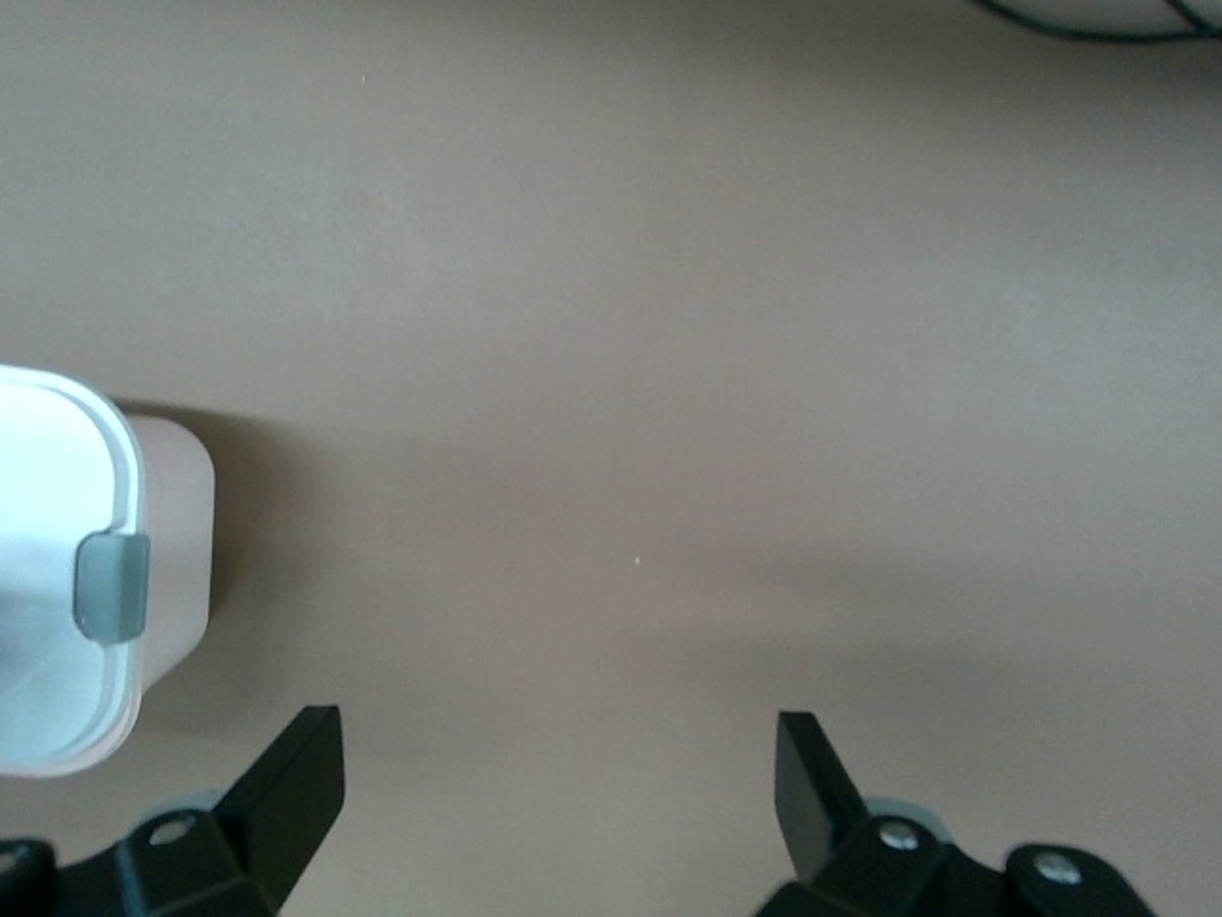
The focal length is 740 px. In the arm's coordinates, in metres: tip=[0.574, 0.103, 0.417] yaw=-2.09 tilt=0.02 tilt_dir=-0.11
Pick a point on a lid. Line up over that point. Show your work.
Lid: at (73, 543)
Spot straight below the gripper: (600, 485)
Gap right in the picture ≈ -0.304 m
Gap up in the picture ≈ -0.009 m
Picture right, in the arm's axes = (cos(yaw), sin(yaw)) = (cos(-2.09), sin(-2.09)) = (-0.496, -0.868)
Picture up, in the arm's axes = (-sin(yaw), cos(yaw)) = (0.868, -0.496)
Move = gap right × picture right + gap up × picture up = -0.304 × (-0.496, -0.868) + (-0.009) × (0.868, -0.496) = (0.143, 0.268) m
Goal = tip + move = (0.574, 0.103) + (0.143, 0.268) = (0.717, 0.371) m
Length of the move = √(0.143² + 0.268²) = 0.304 m
Lined up before moving (within 0.02 m)? 0.304 ≥ 0.02, so no
